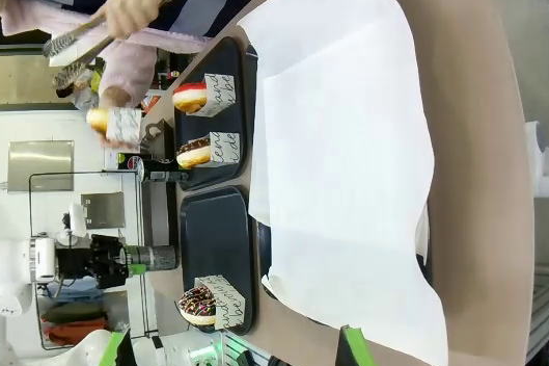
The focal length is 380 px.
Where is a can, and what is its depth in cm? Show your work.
Location: (154, 171)
Edge pixels: (137, 171), (185, 171)
Size in pixels = 185 - 137 = 48 px
Real size ≈ 10.8 cm
Depth = focal length * real size / size in pixels = 380 * 10.8 / 48 = 85.5 cm
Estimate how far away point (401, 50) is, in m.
0.294
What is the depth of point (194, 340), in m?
1.137
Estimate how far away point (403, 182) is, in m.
0.323
